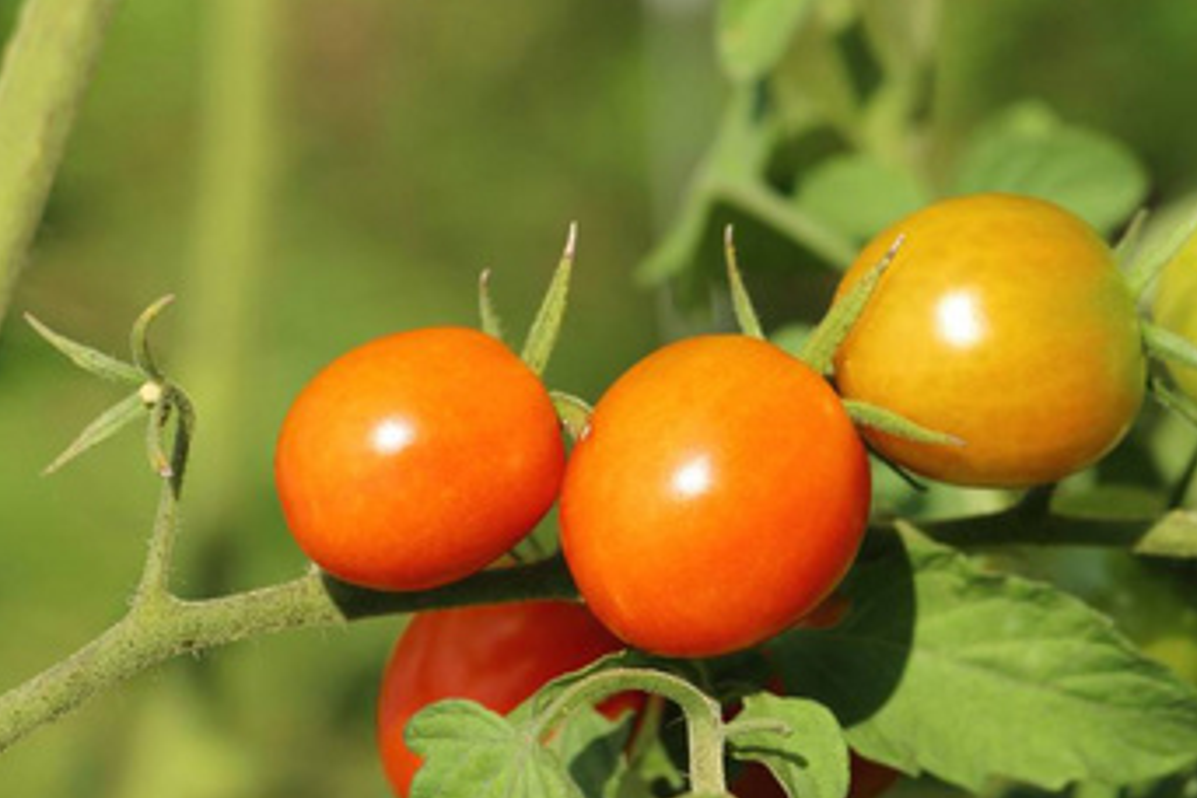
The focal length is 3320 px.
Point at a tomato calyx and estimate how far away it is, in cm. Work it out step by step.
Pixel: (134, 404)
Opposite edges: (26, 313), (180, 481)
Size in the image = √((180 − 26)² + (481 − 313)²) = 228 px
Physical size ≈ 2.1 cm
Depth = focal length × physical size ÷ size in the image = 3320 × 2.1 ÷ 228 = 30.6 cm
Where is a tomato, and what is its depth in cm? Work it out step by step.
Pixel: (712, 498)
Opposite edges: (624, 638), (799, 362)
Size in the image = √((799 − 624)² + (638 − 362)²) = 327 px
Physical size ≈ 3.0 cm
Depth = focal length × physical size ÷ size in the image = 3320 × 3.0 ÷ 327 = 30.5 cm
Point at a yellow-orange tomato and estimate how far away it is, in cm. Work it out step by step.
Pixel: (995, 341)
Opposite edges: (873, 243), (1121, 435)
Size in the image = √((1121 − 873)² + (435 − 243)²) = 314 px
Physical size ≈ 3.0 cm
Depth = focal length × physical size ÷ size in the image = 3320 × 3.0 ÷ 314 = 31.7 cm
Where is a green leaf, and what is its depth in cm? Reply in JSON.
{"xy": [992, 680], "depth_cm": 33.2}
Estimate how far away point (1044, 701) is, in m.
0.33
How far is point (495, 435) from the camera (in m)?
0.31
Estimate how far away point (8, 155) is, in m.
0.35
